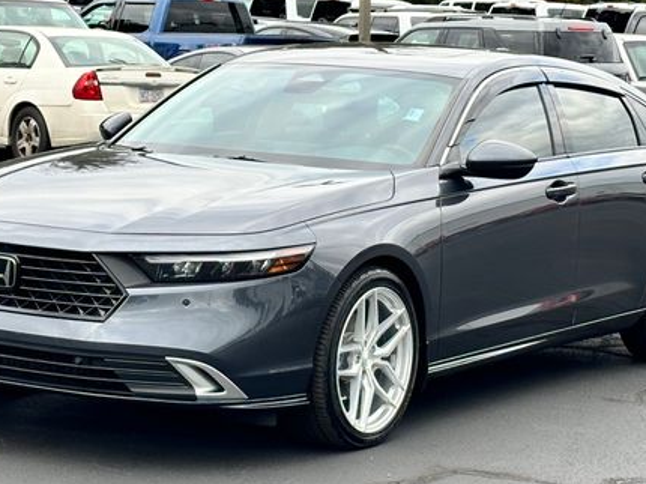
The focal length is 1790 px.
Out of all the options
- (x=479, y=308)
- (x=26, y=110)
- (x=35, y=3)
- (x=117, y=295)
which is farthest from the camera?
(x=35, y=3)

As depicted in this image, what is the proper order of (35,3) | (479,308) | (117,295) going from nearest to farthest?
(117,295) → (479,308) → (35,3)

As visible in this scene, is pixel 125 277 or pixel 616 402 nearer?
pixel 125 277

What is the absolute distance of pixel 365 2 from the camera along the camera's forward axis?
23934 millimetres

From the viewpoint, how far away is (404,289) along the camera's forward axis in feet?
22.1

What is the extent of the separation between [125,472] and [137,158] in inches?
60.8

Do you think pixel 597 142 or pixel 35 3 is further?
pixel 35 3

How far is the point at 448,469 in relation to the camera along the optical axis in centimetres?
645

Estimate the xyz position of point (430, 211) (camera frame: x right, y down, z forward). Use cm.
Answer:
(41, -12, 691)

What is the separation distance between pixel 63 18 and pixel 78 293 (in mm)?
17106

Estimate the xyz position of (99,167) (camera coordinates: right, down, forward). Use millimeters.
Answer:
(-878, -293, 7038)

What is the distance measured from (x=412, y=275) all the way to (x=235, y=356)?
1005 millimetres

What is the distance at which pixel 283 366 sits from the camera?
621 cm

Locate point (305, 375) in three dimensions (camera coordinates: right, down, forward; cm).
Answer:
(-6, 47, 630)

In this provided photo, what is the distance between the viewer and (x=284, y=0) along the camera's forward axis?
38.1 metres

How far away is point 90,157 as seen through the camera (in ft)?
24.0

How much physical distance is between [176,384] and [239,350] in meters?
0.24

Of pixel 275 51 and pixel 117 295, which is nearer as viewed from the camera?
pixel 117 295

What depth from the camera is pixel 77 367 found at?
6.07 metres

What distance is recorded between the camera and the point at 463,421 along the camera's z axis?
7.28 metres

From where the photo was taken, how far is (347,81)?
7.62m

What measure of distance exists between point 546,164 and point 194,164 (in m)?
1.64

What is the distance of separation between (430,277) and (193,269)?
1.16 m
